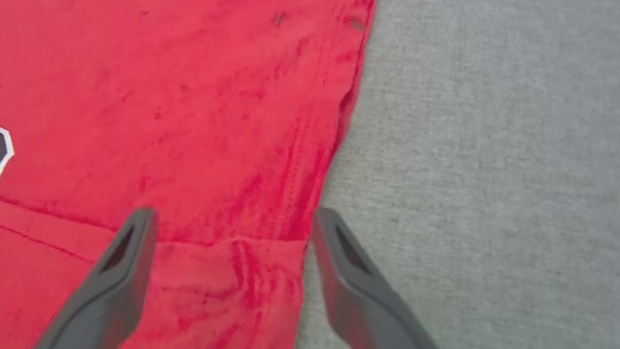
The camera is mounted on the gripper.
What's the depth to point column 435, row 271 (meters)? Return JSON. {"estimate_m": 0.153}
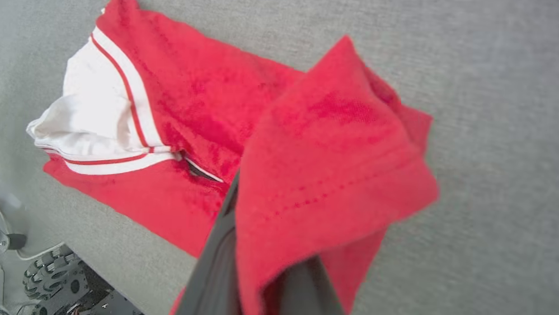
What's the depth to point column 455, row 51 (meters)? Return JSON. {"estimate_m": 0.165}
